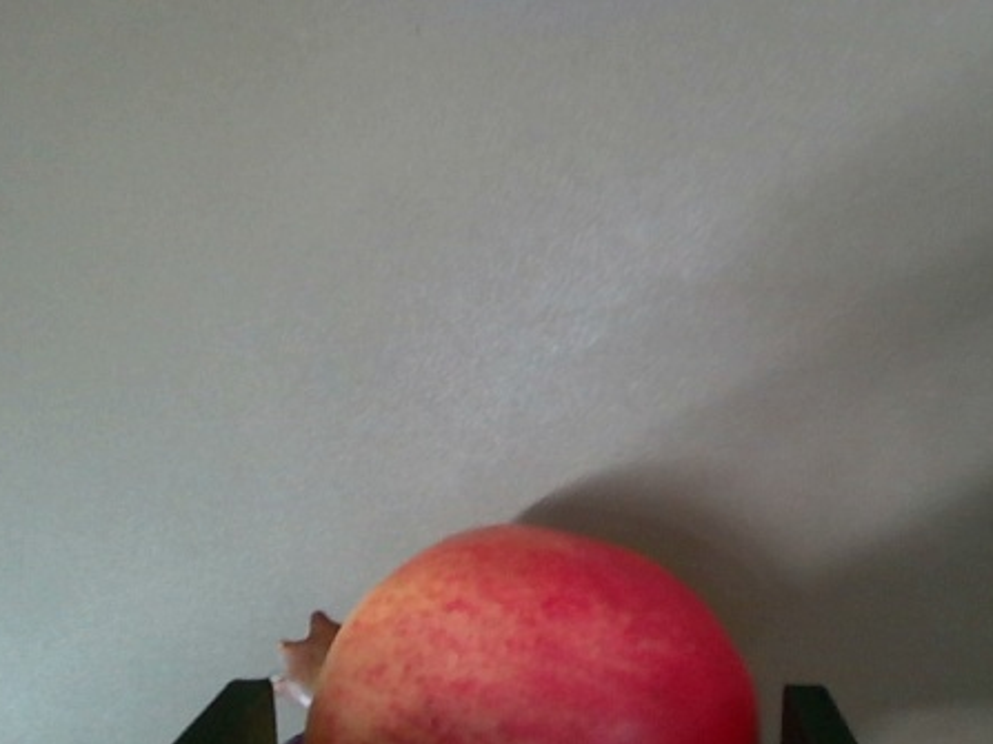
State the distance between the gripper fingertips and the fruit at 534,722. (Unit: centimetres) Format: JSON
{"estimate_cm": 3.8}

